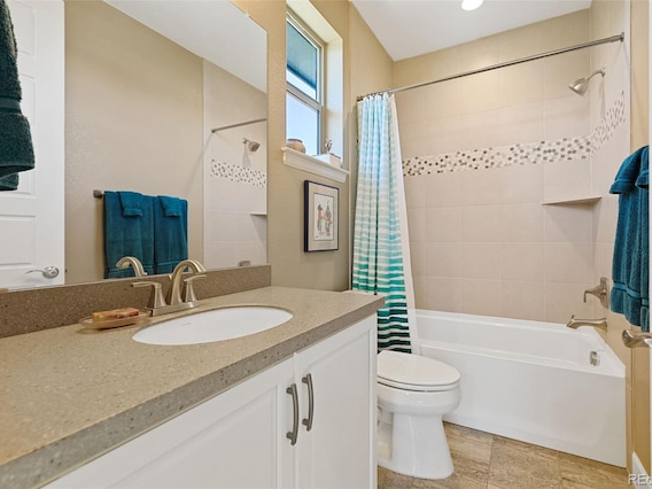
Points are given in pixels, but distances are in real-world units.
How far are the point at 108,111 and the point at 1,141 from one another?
0.51 meters

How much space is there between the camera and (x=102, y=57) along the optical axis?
975 millimetres

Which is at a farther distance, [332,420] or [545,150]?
[545,150]

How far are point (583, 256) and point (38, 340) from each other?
289 centimetres

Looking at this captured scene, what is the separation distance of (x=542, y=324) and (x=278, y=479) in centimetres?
235

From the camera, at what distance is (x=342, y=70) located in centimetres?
223

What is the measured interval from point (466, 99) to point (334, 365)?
2551 mm

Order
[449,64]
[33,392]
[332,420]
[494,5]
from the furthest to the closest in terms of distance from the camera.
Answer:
[449,64], [494,5], [332,420], [33,392]

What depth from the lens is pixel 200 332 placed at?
1037 millimetres

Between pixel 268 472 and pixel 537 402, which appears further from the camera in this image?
pixel 537 402

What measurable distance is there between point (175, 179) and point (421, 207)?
85.6 inches

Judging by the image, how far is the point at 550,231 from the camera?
2.39 m

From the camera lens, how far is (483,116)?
2.61 meters

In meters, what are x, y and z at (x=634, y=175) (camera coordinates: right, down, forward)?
(1.12, -0.25, 1.17)

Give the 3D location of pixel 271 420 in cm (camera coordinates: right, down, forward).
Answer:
(-12, 38, 72)

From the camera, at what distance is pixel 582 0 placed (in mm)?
2171

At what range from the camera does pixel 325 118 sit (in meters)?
2.29

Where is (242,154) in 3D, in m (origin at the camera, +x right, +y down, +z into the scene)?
(-0.36, -0.39, 1.46)

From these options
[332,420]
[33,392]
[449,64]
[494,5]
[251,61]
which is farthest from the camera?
[449,64]

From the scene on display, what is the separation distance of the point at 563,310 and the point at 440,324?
86 centimetres

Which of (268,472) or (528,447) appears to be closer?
(268,472)

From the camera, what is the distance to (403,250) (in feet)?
7.11

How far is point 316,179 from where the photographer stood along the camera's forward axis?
1.97m
